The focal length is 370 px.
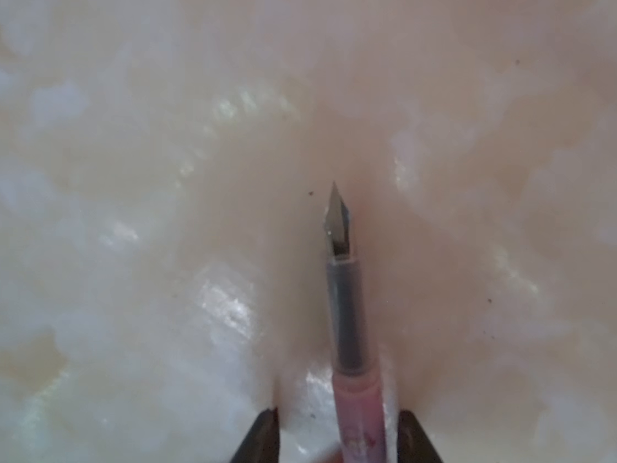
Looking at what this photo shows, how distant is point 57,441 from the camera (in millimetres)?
114

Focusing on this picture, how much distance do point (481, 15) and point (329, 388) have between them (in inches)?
3.54

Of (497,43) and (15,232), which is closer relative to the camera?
(497,43)

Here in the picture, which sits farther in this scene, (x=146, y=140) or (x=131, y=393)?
(x=131, y=393)

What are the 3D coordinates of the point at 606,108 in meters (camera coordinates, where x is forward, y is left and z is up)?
(0.073, -0.063, 0.024)

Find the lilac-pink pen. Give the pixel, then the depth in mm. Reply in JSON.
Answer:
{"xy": [363, 442], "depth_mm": 93}

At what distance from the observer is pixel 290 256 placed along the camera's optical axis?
0.296 ft

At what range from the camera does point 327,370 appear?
0.099 m

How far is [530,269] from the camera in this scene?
0.085 meters

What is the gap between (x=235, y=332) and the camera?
0.098 metres

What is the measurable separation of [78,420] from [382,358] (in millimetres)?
87

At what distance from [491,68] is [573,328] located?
2.47 inches

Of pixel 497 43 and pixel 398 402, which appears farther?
pixel 398 402

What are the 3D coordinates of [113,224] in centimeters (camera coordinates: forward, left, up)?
(9.2, 4.6, 0.2)

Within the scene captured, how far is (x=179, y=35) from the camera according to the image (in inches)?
3.07

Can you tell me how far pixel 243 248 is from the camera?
0.298 ft

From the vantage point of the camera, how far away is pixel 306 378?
10.0 centimetres

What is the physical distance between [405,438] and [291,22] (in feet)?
0.285
